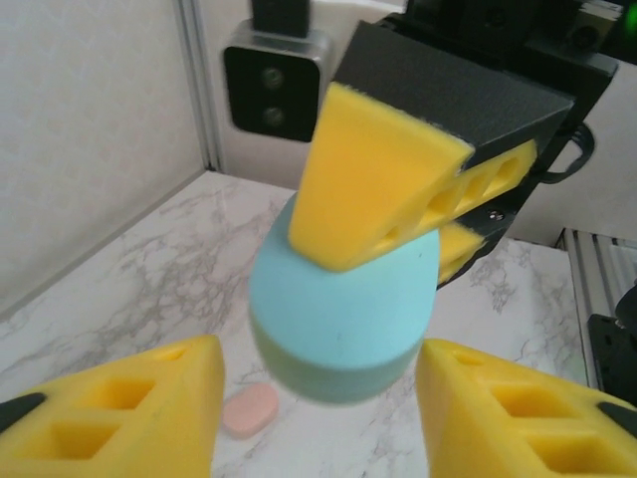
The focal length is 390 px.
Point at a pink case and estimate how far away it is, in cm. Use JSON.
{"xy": [249, 410], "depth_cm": 40.4}
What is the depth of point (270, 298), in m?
0.09
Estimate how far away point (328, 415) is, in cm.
41.3
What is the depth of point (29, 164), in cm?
52.8
